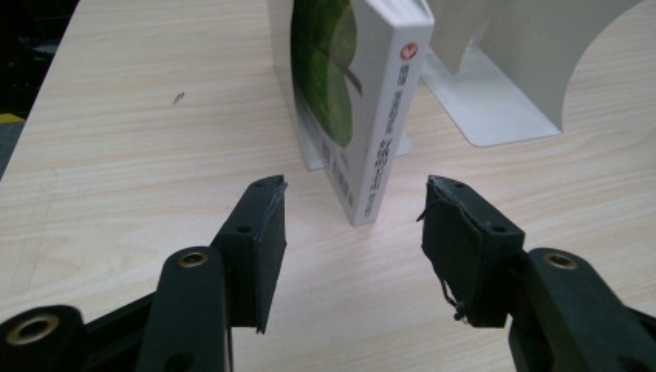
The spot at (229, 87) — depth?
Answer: 29.3 centimeters
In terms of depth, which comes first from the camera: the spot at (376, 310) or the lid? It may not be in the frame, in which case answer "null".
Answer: null
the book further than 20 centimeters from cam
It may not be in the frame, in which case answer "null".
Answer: No
